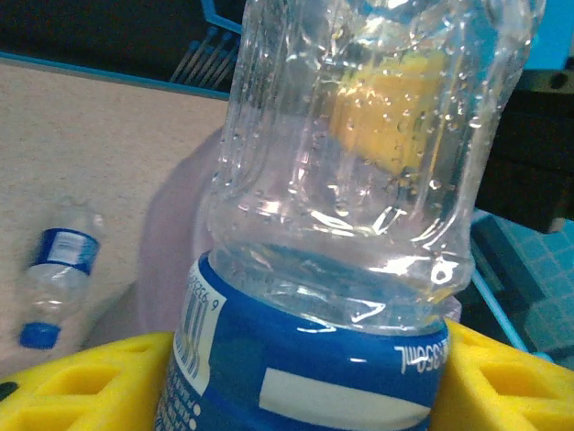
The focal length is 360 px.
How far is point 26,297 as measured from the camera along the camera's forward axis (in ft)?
1.18

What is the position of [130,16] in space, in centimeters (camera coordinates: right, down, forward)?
(-24.1, -30.8, 54.6)

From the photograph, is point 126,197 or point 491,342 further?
point 126,197

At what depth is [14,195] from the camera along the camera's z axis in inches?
15.85

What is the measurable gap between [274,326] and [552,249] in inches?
28.41

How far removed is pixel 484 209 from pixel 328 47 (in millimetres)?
128

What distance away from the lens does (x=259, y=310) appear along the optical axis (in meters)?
0.06

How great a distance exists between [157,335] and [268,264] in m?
0.04

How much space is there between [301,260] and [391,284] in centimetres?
1.7

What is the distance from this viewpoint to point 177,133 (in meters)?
0.64

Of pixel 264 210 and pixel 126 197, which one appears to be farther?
pixel 126 197

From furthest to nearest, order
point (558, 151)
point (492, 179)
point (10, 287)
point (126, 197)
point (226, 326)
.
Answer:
point (126, 197) > point (10, 287) > point (492, 179) > point (558, 151) > point (226, 326)

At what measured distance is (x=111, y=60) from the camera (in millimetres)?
600

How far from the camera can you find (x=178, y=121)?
65.8 centimetres

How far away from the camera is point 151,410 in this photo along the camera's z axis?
2.83 inches

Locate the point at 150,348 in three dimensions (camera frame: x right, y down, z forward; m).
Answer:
(-0.030, 0.029, 0.077)

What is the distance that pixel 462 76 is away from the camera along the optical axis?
0.210 ft

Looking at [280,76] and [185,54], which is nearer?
[280,76]

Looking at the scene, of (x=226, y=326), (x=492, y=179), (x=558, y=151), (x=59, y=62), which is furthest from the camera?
(x=59, y=62)

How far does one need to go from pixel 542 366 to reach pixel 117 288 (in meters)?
0.45

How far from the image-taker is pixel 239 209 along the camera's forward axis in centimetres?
6.5

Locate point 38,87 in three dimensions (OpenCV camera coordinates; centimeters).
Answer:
(-34.7, -17.9, 49.3)
